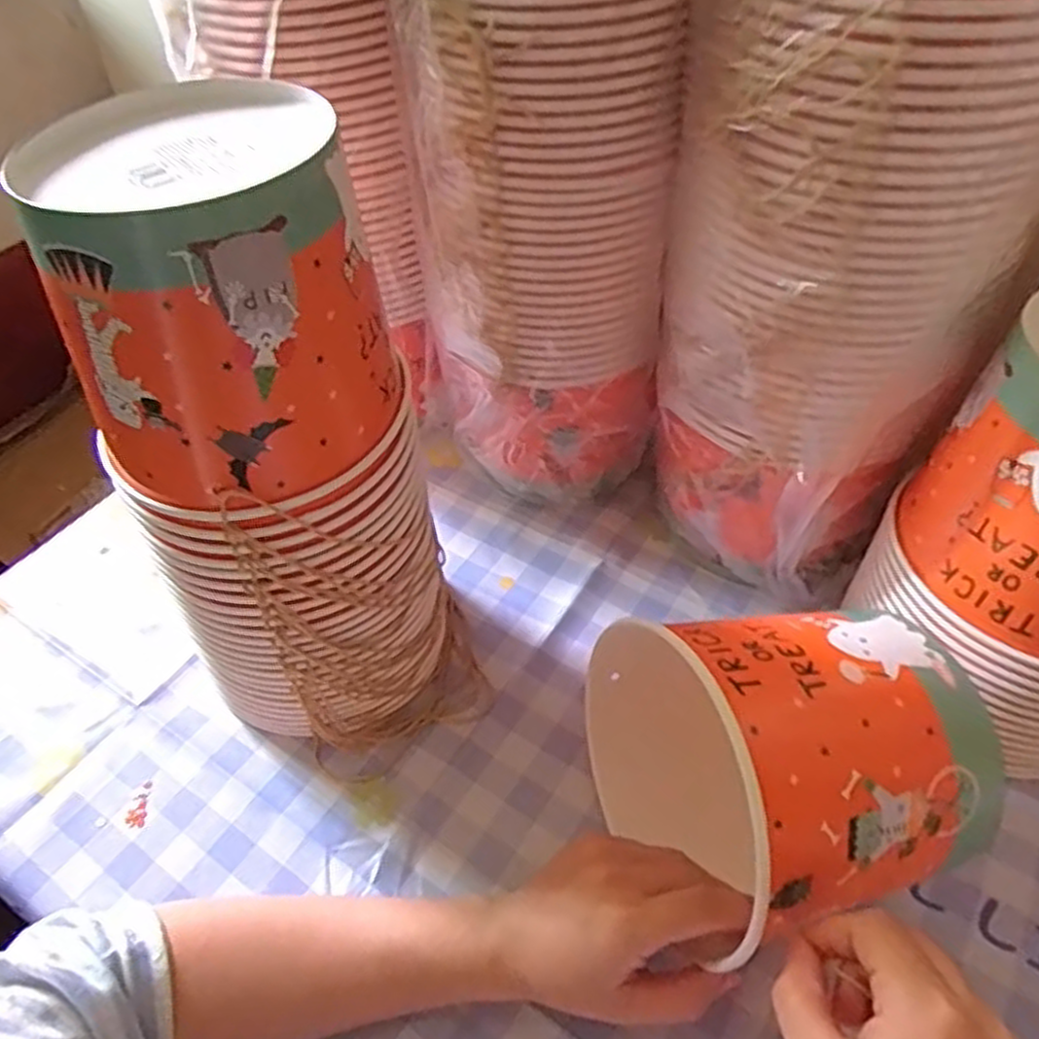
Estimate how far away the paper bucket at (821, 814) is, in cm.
39.1
